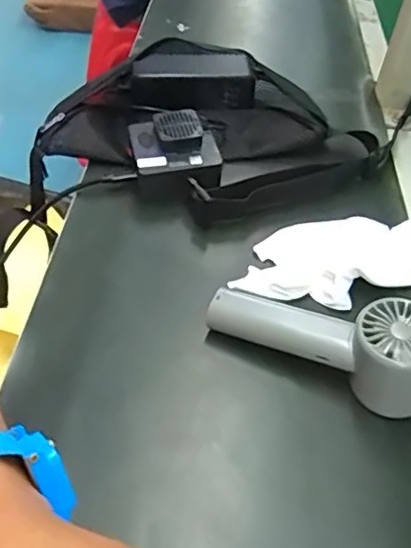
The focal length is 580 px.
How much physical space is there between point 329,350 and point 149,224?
0.204 metres

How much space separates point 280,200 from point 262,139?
10.1 cm

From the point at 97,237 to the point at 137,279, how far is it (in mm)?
58

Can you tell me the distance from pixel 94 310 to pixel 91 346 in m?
0.036

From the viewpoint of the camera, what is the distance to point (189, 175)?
51.3 cm

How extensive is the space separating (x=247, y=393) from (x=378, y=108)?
0.378 metres

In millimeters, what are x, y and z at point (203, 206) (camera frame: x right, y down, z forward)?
(-2, -60, 508)

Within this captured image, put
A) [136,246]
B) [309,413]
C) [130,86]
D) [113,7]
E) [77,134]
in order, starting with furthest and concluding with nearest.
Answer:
[113,7], [130,86], [77,134], [136,246], [309,413]

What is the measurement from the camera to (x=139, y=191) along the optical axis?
1.734ft

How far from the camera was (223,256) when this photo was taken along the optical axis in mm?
501

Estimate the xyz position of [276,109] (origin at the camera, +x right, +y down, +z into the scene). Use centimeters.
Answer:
(7.5, -17.3, 59.0)

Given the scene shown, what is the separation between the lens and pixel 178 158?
0.518m

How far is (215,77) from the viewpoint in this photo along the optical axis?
0.589 metres

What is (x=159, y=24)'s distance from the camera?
797 millimetres

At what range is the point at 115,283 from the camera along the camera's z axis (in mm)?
473

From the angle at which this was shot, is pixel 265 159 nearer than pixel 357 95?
Yes

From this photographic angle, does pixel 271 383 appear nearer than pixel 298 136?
Yes

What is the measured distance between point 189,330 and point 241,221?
0.390 ft

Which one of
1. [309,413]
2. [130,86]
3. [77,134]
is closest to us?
[309,413]

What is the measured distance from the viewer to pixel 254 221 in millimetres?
506

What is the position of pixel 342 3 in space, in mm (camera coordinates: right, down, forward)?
(221, -436, 888)

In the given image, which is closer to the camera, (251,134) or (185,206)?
(185,206)

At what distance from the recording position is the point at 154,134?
0.536m
